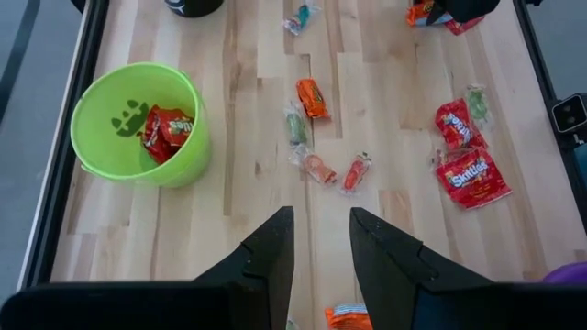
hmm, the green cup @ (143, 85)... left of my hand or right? Left.
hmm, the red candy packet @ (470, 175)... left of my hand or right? Right.
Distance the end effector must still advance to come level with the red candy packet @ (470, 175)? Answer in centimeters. Around 28.9 centimeters.
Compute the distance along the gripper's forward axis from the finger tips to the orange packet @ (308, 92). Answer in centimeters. Around 36.9 centimeters.
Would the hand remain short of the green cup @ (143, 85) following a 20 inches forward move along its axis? No.
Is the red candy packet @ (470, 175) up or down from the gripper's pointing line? Down.
